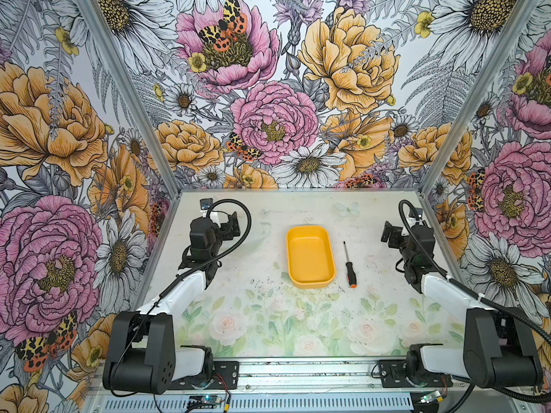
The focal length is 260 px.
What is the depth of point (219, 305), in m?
0.891
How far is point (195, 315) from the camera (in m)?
0.868
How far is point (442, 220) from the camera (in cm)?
114.8
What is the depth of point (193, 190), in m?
1.272
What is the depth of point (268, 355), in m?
0.791
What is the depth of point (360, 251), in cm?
103.4
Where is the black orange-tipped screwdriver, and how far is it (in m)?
(352, 280), 0.924 m
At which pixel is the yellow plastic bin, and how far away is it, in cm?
(311, 264), 97.8 cm
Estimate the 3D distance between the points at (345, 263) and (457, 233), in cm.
48.3
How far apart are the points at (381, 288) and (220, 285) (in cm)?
57.3
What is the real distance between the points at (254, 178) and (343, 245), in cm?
51.9
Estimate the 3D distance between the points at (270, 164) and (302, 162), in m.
0.145
